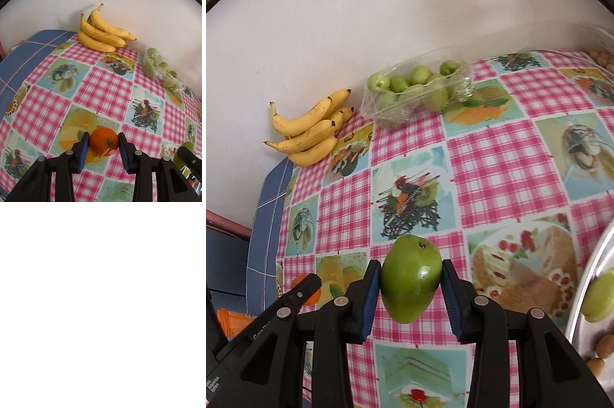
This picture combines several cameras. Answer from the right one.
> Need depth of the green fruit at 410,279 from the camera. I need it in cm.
9.7 centimetres
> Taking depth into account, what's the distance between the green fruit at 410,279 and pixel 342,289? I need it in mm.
196 millimetres
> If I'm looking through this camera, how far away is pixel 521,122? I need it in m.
0.205 metres
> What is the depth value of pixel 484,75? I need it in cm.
26.8 centimetres
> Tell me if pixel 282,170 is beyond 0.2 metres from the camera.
yep
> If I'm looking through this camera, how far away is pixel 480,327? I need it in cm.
5.9 centimetres
